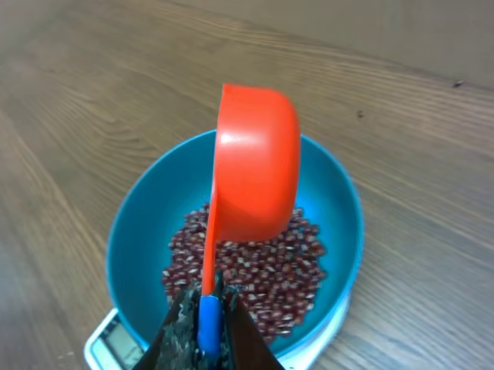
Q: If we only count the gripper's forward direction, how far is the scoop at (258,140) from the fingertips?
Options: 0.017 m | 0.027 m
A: 0.027 m
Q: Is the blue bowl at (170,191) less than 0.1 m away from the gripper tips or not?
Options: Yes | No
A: No
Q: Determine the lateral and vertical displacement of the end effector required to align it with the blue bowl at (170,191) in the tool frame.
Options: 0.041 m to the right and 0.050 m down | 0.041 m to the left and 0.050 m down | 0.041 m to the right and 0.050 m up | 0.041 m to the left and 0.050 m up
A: 0.041 m to the left and 0.050 m down
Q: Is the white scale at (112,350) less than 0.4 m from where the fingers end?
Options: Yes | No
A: Yes
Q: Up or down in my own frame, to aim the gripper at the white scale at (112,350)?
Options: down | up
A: down
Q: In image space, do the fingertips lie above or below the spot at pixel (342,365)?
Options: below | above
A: above
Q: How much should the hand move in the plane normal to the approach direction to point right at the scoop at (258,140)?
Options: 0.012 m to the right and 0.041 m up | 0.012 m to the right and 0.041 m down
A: 0.012 m to the right and 0.041 m up
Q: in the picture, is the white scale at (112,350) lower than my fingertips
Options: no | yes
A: yes
